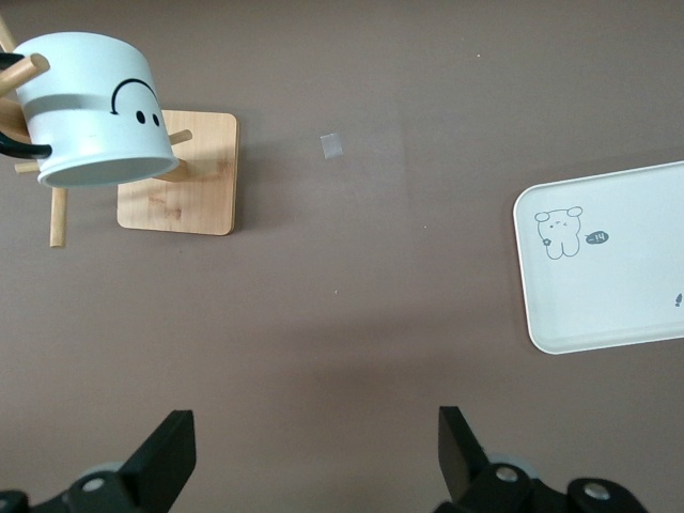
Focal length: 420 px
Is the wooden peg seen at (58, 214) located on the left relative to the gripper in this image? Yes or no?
Yes.
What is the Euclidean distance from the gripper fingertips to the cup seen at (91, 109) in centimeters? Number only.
24.9
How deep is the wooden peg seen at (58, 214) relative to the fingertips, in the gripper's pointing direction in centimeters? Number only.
16.8
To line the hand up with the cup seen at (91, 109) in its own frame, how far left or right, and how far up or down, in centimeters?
15.7 left, 15.2 up
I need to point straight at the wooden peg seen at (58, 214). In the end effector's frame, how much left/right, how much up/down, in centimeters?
21.7 left, 8.5 up
